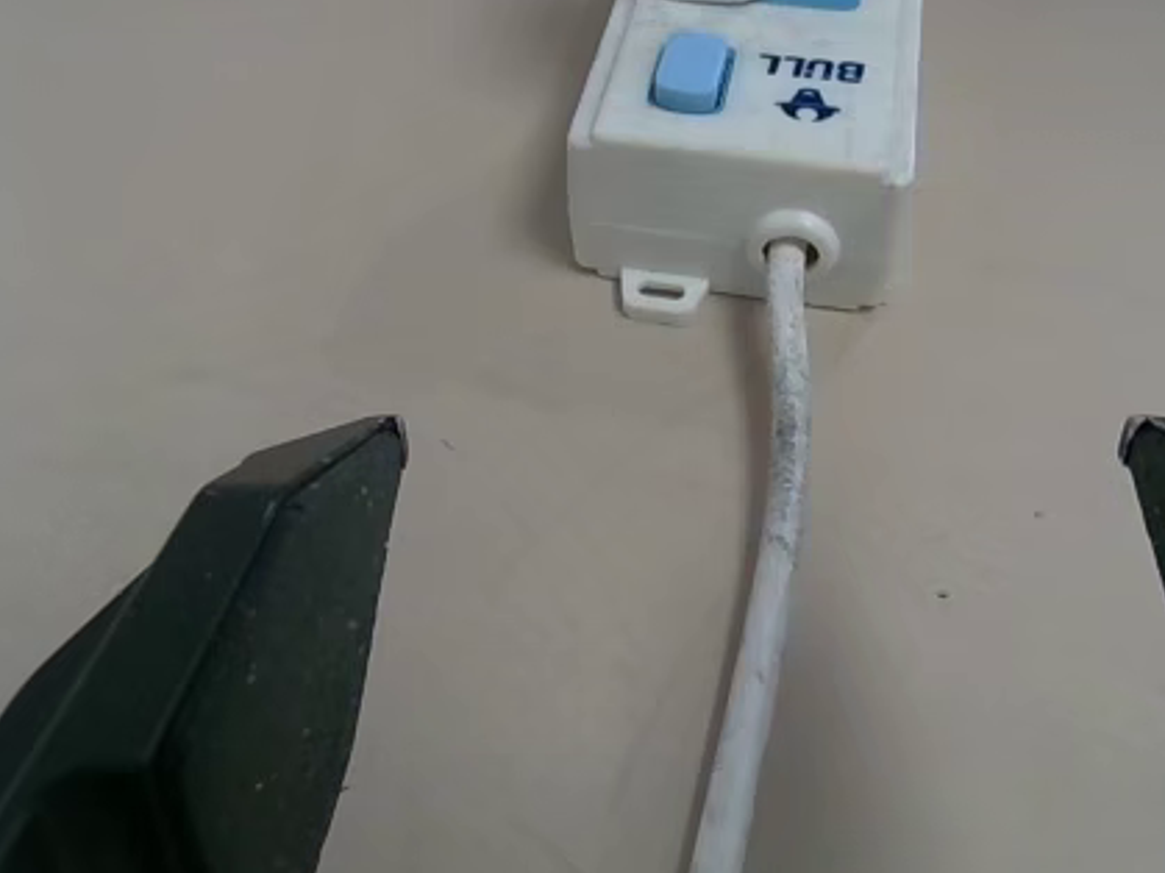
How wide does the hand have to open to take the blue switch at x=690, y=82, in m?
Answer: 0.012 m
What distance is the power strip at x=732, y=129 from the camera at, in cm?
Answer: 17.9 cm
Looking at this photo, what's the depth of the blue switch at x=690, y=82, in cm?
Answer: 18.1 cm
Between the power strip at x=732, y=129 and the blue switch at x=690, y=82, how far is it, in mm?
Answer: 11 mm
